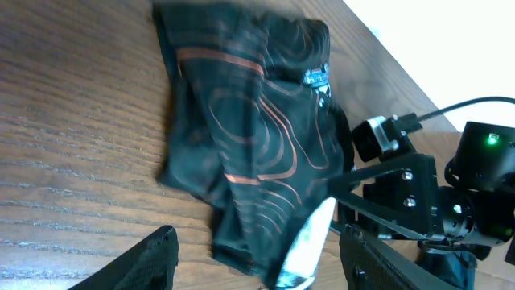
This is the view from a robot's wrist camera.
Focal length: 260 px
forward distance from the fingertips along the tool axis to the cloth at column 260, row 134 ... 0.138 m
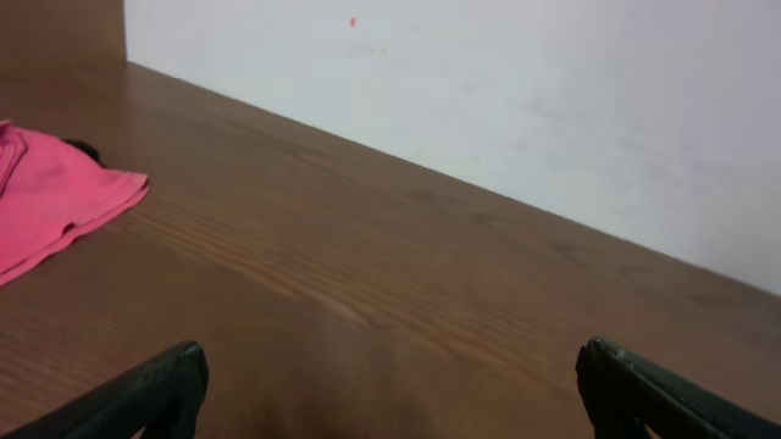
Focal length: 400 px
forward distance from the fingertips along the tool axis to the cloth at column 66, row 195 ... 0.242 m
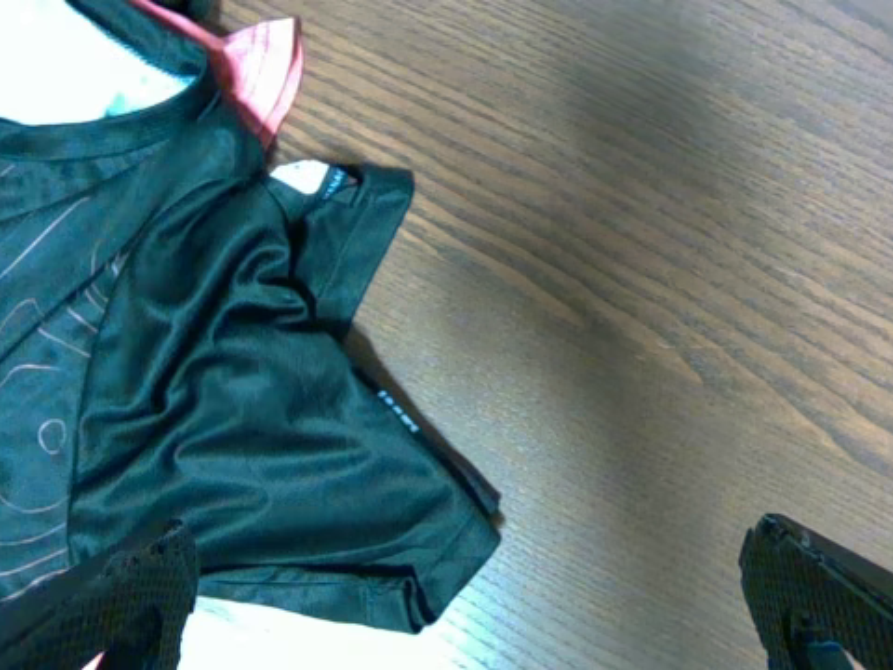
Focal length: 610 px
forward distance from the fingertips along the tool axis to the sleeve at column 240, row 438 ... 0.153 m
